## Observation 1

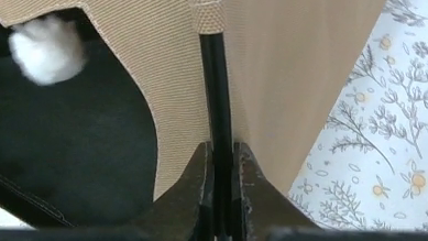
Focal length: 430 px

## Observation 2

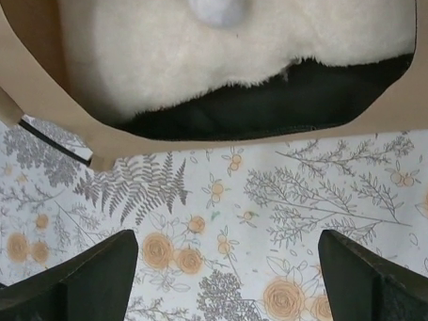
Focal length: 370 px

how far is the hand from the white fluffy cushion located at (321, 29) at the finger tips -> 19.6cm.
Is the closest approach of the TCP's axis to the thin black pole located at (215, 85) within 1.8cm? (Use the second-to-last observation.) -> No.
